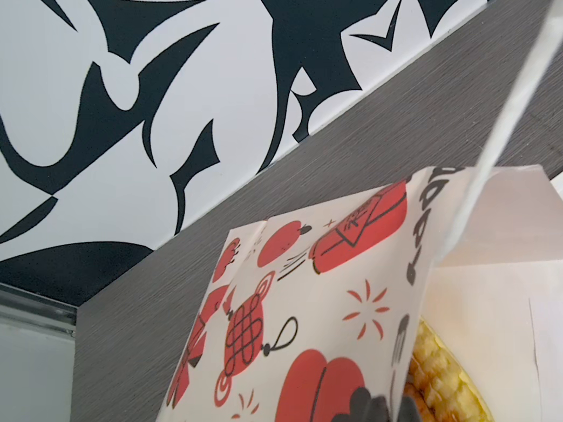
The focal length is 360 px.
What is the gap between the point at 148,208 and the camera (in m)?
0.569

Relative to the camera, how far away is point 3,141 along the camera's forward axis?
0.480 m

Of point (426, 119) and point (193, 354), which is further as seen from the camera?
point (426, 119)

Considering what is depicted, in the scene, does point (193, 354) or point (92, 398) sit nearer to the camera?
point (193, 354)

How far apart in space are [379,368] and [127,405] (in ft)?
1.422

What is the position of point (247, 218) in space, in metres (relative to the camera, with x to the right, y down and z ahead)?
(-0.036, 0.009, 0.500)

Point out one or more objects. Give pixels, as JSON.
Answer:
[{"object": "fake bread", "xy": [462, 409]}]

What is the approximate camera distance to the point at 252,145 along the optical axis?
21.32 inches

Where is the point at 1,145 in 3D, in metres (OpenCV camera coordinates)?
(-0.278, -0.064, 0.482)

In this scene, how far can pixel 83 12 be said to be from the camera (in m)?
0.418

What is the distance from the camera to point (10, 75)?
0.442 m

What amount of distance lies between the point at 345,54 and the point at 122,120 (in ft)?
0.915

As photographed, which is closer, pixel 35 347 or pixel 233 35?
pixel 233 35

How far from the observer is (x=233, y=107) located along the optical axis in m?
0.504

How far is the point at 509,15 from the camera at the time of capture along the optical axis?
40.7 cm

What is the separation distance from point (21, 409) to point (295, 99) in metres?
0.492

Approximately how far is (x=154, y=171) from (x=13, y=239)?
179 mm

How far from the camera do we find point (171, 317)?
48.8 cm
